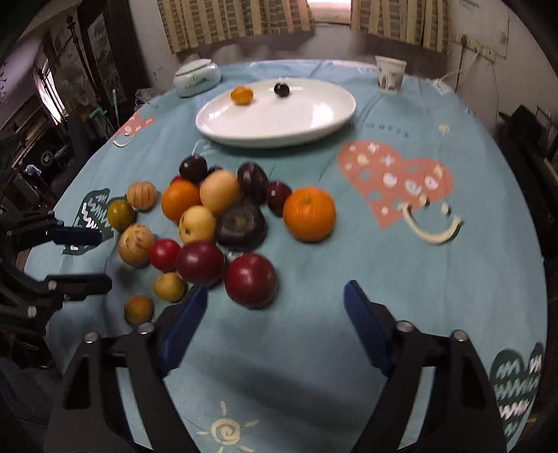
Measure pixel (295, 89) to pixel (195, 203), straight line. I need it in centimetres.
~31.6 cm.
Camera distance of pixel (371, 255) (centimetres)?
~17.3 cm.
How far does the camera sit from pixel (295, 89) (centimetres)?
~35.8 cm.
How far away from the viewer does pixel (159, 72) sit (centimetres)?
~110.9 cm.
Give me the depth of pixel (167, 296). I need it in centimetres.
~15.8 cm.
